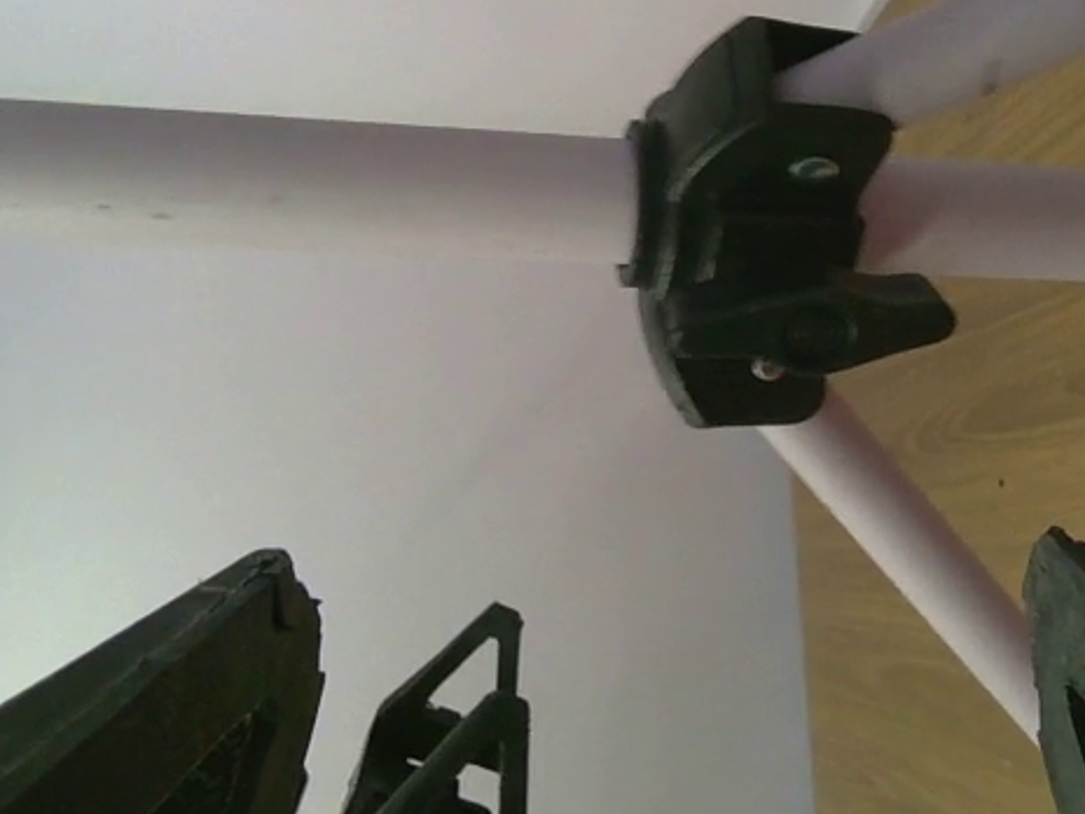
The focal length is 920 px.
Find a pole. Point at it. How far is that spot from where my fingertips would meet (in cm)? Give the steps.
Where the fingertips would meet: at (674, 596), depth ≈ 9.6 cm
Pole: at (835, 454), depth ≈ 13.7 cm
Ahead = object depth - fingertip depth = 13.7 - 9.6 = 4.1 cm
Right of the fingertips ≈ 2.4 cm
Down from the fingertips ≈ -0.7 cm
Total distance = √(ahead² + right² + down²) = √(4.1² + 2.4² + (-0.7)²) = 4.8 cm
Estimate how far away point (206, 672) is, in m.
0.07
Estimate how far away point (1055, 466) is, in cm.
41.8
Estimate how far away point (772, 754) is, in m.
0.75
